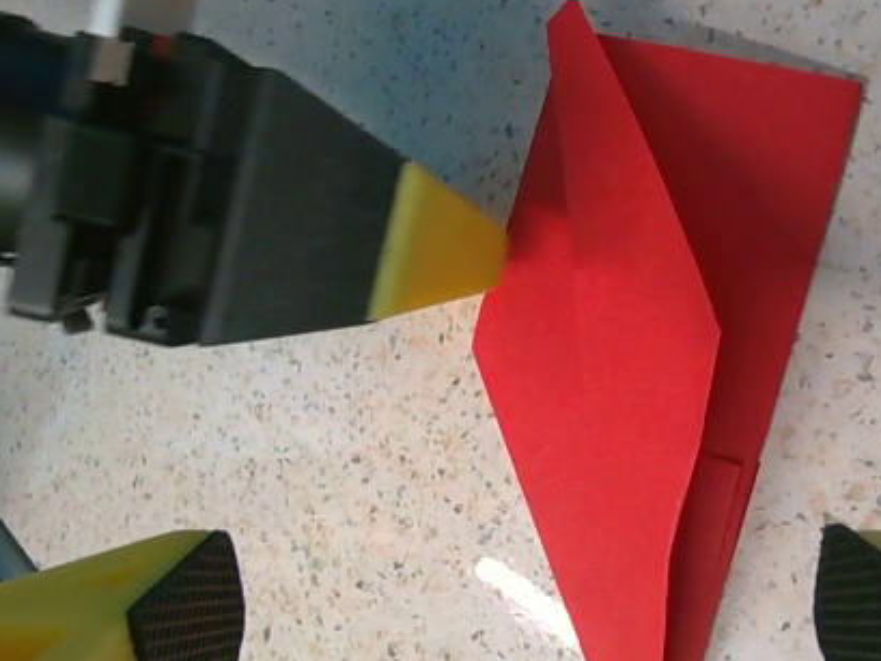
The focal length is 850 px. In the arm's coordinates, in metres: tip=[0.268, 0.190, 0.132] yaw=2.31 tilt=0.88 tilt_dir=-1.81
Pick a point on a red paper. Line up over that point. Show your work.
Red paper: at (636, 328)
Where the gripper would land: (832, 511)
Gap right in the picture ≈ -0.041 m
Gap up in the picture ≈ 0.044 m
Picture right, in the arm's axes = (cos(yaw), sin(yaw)) = (cos(2.31), sin(2.31)) = (-0.674, 0.739)
Picture up, in the arm's axes = (-sin(yaw), cos(yaw)) = (-0.739, -0.674)
Move = gap right × picture right + gap up × picture up = -0.041 × (-0.674, 0.739) + 0.044 × (-0.739, -0.674) = (-0.005, -0.060) m
Goal = tip + move = (0.268, 0.190) + (-0.005, -0.060) = (0.263, 0.130) m
Length of the move = √((-0.005)² + (-0.060)²) = 0.060 m
Already lined up (within 0.02 m)? 0.060 ≥ 0.02, so no
